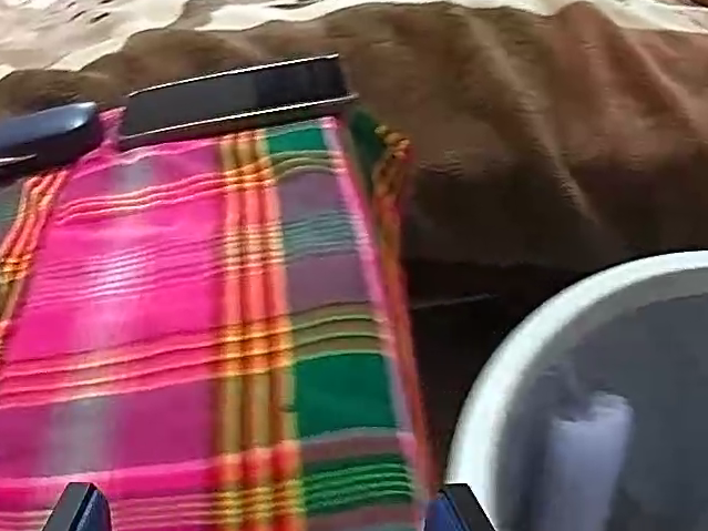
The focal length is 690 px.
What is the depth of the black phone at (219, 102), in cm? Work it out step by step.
Actual size ≈ 15.2 cm
Edge pixels: (121, 118), (347, 83)
Apparent size = √((347 - 121)² + (118 - 83)²) = 229 px
Depth = focal length × actual size / apparent size = 690 × 15.2 / 229 = 45.8 cm
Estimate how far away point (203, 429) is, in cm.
23.6
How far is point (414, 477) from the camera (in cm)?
20.9
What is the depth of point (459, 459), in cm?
19.8
